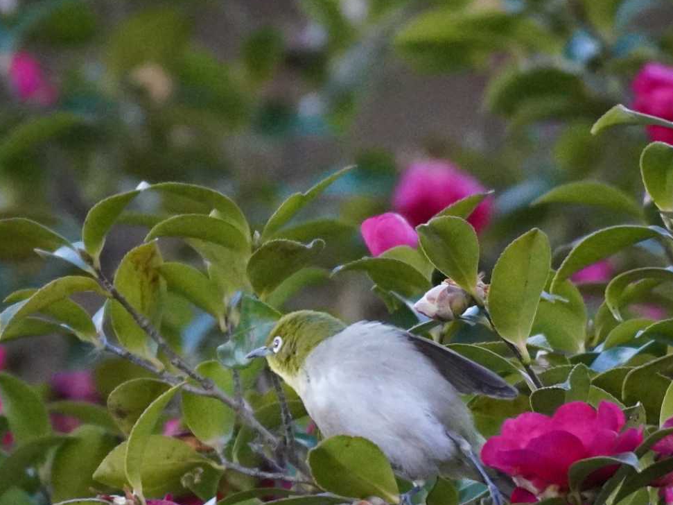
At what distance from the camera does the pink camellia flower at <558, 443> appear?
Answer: I'd say 68.2 cm.
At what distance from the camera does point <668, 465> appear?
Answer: I'd say 68.5 cm.
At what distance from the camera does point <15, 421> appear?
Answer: I'd say 89.3 cm.
